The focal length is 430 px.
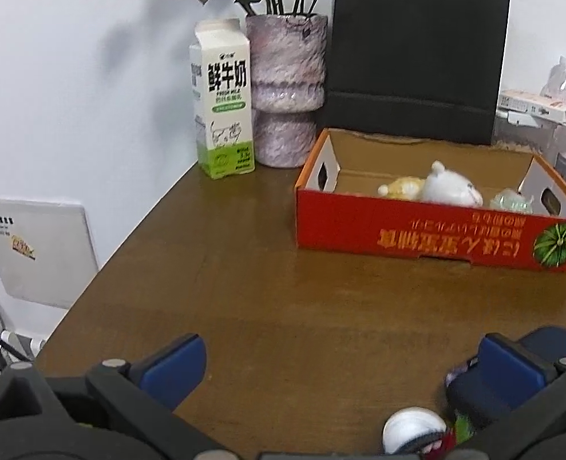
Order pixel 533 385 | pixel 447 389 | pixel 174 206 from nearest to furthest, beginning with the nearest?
pixel 533 385, pixel 447 389, pixel 174 206

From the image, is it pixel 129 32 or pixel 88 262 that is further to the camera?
pixel 88 262

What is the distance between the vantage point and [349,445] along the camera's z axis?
251 mm

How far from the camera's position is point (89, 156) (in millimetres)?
864

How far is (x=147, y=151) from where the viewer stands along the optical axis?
833mm

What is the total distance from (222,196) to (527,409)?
0.54 meters

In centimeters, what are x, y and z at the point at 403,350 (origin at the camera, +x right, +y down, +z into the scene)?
(9.6, 9.8, 32.6)

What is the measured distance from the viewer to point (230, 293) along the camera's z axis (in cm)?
39.8

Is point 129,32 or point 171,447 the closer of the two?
point 171,447

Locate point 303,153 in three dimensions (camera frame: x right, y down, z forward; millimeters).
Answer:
(31, -120, 667)

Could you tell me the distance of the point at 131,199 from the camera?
0.89 meters

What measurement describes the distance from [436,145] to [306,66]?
224mm

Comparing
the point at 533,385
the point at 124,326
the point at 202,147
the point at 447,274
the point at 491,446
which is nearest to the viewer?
the point at 491,446

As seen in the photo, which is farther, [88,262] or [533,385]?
[88,262]

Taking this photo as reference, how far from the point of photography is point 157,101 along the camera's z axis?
77.7 centimetres

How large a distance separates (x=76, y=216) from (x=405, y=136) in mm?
762

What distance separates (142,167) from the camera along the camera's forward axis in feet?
2.79

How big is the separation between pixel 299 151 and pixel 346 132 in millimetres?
86

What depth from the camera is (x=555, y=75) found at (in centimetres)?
59.5

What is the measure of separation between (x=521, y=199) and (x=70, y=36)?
34.00 inches

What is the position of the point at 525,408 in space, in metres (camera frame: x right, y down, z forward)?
(0.046, 0.036, 0.069)

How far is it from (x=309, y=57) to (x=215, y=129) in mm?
172

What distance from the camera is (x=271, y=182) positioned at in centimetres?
62.5
